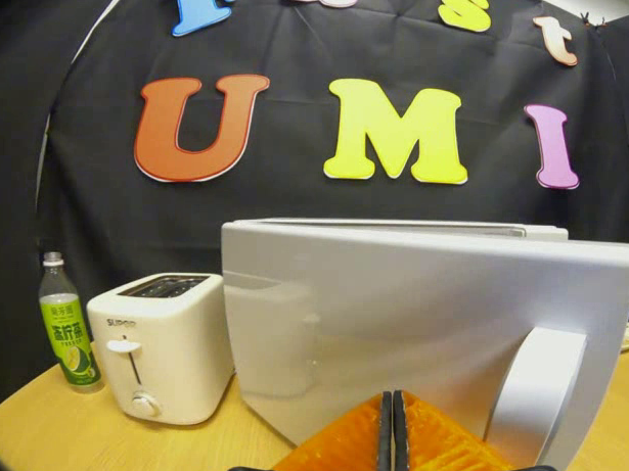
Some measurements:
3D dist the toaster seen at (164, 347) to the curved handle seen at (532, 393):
310 mm
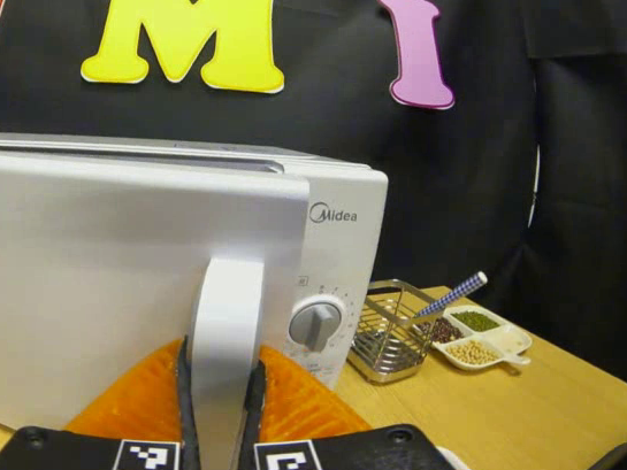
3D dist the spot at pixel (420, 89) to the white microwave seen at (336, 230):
575 mm
